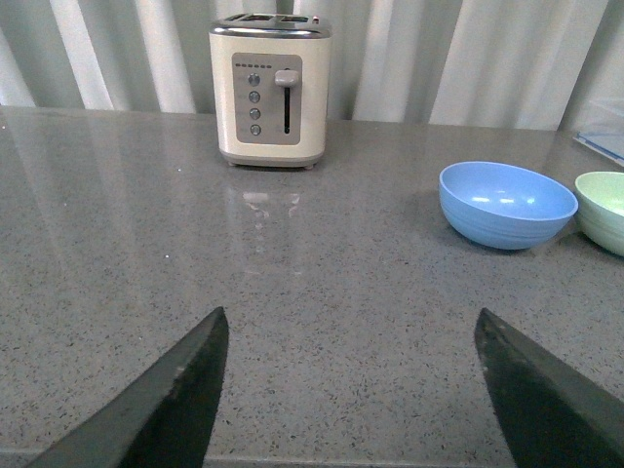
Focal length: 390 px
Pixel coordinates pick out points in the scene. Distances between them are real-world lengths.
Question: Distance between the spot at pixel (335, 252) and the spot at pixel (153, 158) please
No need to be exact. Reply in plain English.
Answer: I get 0.35 m.

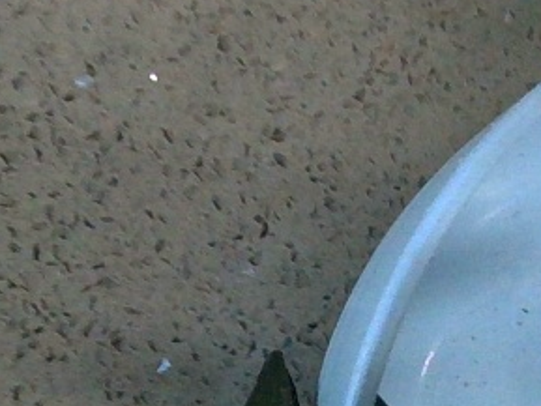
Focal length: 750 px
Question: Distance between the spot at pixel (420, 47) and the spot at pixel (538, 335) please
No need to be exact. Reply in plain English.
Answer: I get 0.07 m.

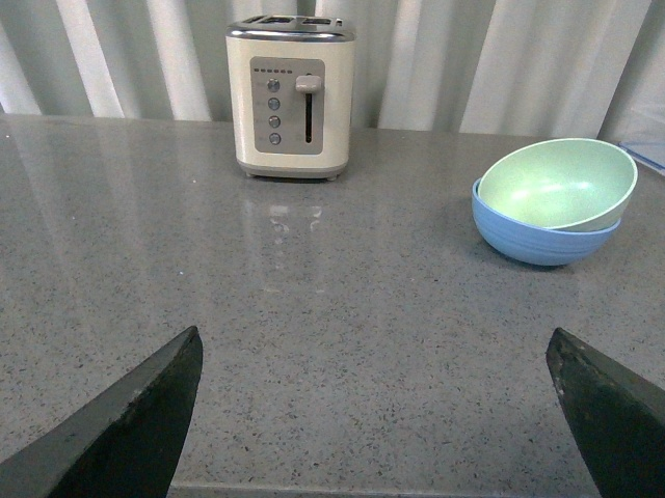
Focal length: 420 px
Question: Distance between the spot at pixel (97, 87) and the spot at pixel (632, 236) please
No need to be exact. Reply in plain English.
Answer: I get 0.87 m.

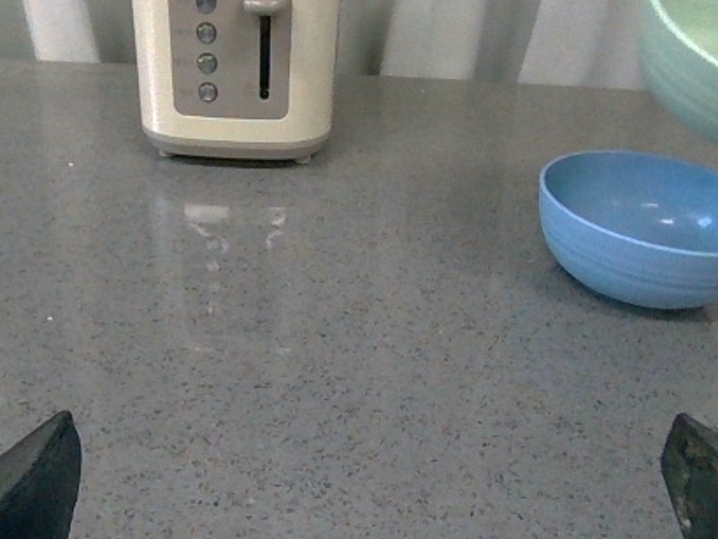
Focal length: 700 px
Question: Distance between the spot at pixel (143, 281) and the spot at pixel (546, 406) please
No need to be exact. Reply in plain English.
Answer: I get 0.23 m.

